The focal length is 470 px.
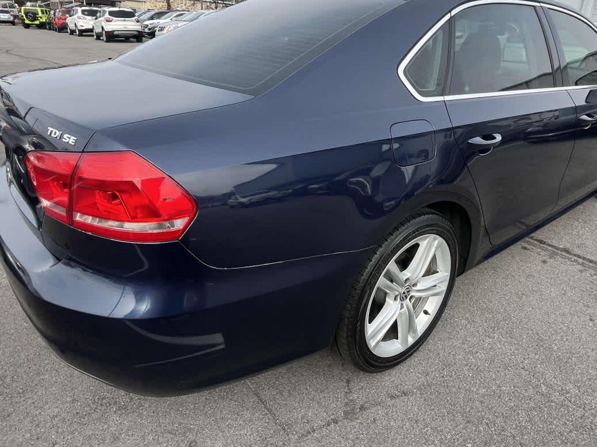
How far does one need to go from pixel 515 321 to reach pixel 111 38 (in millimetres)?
25163

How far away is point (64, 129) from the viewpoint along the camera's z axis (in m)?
1.44

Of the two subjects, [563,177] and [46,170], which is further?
[563,177]

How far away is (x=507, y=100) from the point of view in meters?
2.19

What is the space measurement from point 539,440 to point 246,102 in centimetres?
167

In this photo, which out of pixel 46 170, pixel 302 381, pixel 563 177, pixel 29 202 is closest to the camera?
pixel 46 170

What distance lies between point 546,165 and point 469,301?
871mm

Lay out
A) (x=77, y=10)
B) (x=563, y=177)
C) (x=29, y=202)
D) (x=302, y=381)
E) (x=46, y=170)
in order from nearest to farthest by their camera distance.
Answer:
1. (x=46, y=170)
2. (x=29, y=202)
3. (x=302, y=381)
4. (x=563, y=177)
5. (x=77, y=10)

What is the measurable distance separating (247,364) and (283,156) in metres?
0.72

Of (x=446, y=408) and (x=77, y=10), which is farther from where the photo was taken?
(x=77, y=10)

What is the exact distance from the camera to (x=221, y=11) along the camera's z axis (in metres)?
2.62

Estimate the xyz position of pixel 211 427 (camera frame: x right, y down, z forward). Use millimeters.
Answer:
(-335, 786, 1886)

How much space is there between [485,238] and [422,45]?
1042 mm

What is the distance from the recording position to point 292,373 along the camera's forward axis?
2146mm

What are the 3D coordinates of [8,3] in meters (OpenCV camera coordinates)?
(-33.88, -25.99, 54.79)

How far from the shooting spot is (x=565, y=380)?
2101 mm

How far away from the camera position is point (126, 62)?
2.20 meters

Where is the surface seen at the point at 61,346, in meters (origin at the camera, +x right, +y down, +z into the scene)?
(-0.76, 0.39, 1.57)

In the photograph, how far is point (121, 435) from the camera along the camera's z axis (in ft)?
6.07

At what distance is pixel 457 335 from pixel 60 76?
7.19 feet

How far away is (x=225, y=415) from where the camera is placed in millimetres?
1937

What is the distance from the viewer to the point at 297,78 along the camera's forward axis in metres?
1.59

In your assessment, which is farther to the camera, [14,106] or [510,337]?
[510,337]
